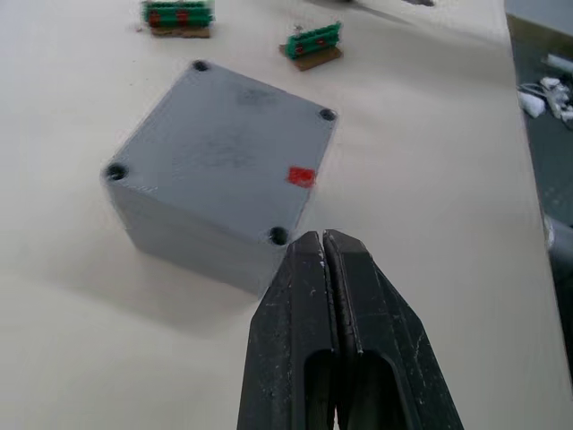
Q: Compute the depth of the lid at (224,149) in camera coordinates.
A: 13 cm.
Q: How far away from the viewer does the spot at pixel (362,316) sit?
A: 6 cm.
Q: How much is the distance from the lid at (224,149) to the spot at pixel (562,92)?
A: 174 cm.
Q: What distance is the spot at pixel (562,92) from the camera at?
A: 138 cm.
